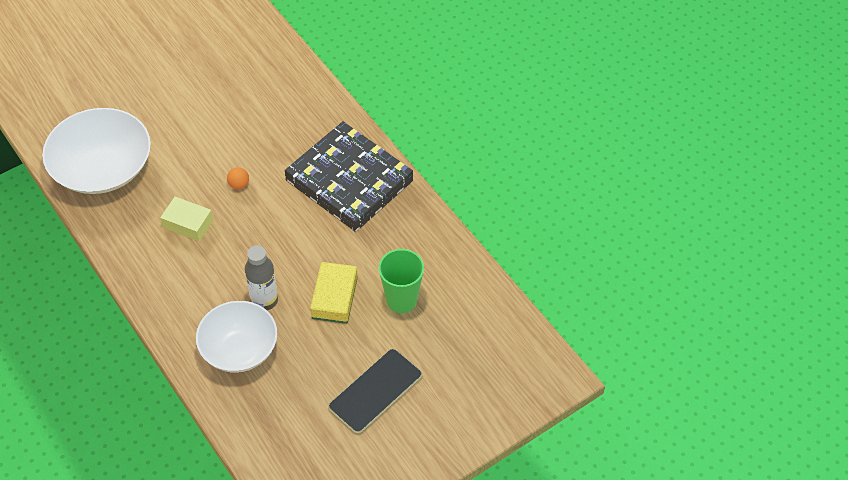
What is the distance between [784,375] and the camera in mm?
3126

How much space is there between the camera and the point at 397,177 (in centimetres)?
238.5

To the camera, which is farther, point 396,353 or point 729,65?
point 729,65

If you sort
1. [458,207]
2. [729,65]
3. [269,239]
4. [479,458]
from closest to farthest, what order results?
[479,458] → [269,239] → [458,207] → [729,65]

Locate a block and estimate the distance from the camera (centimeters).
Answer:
(186, 218), 233.4 centimeters

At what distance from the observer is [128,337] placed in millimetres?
3171

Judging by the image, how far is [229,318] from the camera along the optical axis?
2231 millimetres

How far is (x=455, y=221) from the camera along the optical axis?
2.37 m

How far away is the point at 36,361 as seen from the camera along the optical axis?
3.13m

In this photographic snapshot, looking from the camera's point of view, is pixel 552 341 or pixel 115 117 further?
pixel 115 117

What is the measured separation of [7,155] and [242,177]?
1273 millimetres

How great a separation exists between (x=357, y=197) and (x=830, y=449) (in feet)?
4.41

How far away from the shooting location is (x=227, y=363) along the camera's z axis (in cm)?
219.9

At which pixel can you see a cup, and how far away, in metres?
[401,279], 2.271 metres

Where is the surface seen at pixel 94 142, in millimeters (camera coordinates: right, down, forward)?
(-606, -179, 2456)

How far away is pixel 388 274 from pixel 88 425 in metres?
1.12

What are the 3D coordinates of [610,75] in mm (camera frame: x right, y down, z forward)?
(510, -450, 3654)

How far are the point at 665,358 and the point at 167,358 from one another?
137.1 centimetres

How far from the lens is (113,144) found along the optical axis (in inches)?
96.75
